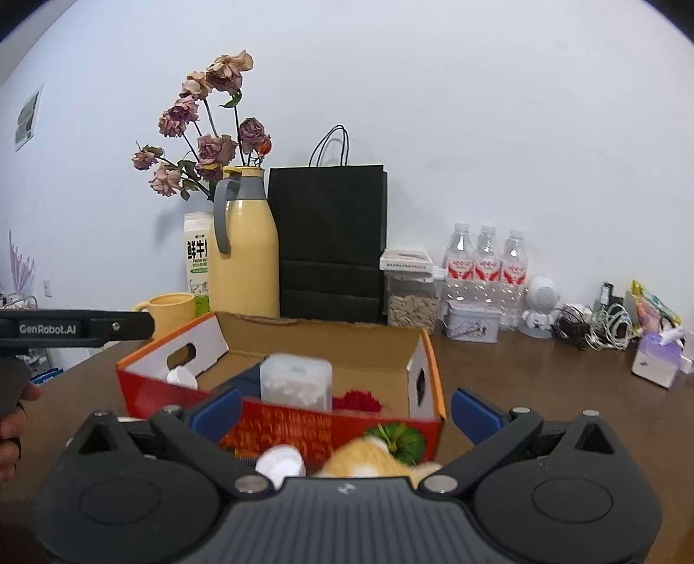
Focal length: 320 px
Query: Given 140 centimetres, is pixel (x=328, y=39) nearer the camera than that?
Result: yes
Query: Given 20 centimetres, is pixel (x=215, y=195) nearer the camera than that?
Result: no
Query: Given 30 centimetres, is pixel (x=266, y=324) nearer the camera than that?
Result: no
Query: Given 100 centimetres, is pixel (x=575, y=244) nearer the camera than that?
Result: yes
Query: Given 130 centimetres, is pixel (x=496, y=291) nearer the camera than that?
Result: yes
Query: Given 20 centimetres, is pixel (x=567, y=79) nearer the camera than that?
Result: no
